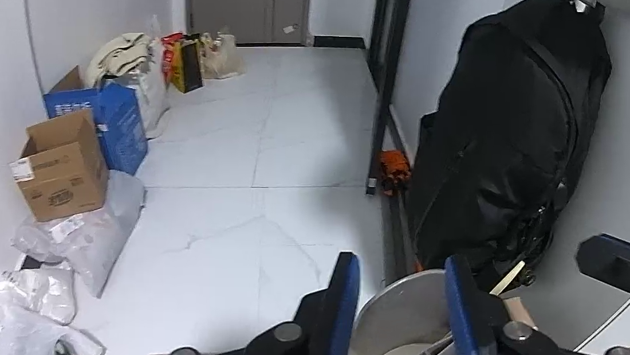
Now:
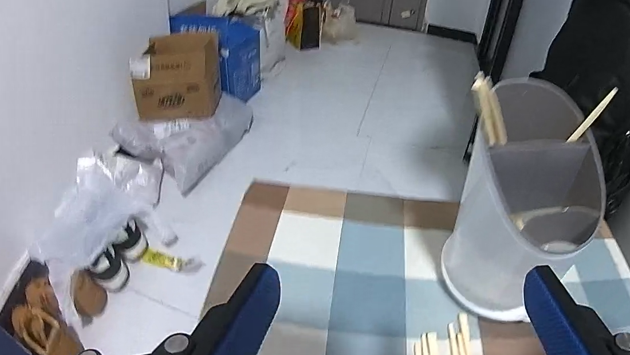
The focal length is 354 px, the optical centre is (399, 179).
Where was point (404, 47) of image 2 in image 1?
[290, 67]
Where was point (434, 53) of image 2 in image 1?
[322, 68]
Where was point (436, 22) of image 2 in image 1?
[321, 32]
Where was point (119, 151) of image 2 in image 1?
[26, 261]
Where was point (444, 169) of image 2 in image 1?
[350, 206]
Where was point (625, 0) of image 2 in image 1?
[528, 49]
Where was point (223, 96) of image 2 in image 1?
[111, 176]
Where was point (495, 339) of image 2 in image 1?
out of view
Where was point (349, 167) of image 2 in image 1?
[250, 229]
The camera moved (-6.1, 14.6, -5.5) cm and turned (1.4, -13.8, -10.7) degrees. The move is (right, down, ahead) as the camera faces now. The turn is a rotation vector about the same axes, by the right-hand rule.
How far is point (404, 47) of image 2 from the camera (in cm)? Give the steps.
Match in image 1: (290, 67)
Lens distortion: too large to triangulate
Estimated depth ≈ 202.6 cm
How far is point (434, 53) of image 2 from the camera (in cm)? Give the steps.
Match in image 1: (322, 68)
Lens distortion: too large to triangulate
Estimated depth ≈ 202.2 cm
